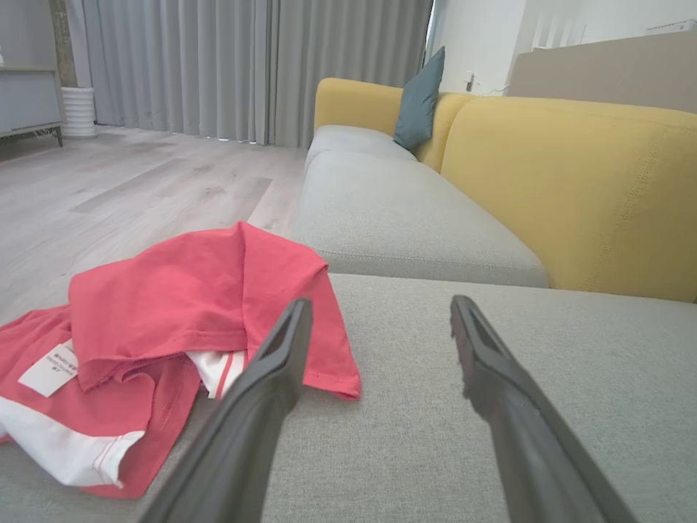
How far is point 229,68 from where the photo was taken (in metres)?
3.378

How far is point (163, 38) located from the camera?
3.264 m

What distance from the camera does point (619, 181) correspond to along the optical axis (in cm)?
61.9

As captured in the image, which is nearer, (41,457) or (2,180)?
(41,457)

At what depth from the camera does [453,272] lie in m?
0.684

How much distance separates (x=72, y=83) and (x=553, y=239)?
11.569 feet

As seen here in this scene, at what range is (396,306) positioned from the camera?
0.427m

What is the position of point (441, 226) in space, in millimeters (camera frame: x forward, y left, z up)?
(775, -205, 78)

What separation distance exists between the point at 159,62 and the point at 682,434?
163.32 inches

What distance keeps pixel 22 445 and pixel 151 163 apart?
256.3cm

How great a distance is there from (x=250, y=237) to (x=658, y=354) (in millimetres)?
478

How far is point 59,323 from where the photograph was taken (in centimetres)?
31.4

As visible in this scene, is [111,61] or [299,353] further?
[111,61]

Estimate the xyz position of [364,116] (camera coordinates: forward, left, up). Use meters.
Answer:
(2.763, -0.124, 1.113)

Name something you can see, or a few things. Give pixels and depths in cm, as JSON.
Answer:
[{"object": "garment", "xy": [169, 319], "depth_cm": 27.2}]

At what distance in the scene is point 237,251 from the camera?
12.65 inches

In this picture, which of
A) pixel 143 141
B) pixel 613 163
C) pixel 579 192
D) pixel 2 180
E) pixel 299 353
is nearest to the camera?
pixel 299 353

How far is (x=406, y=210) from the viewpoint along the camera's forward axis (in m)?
0.839
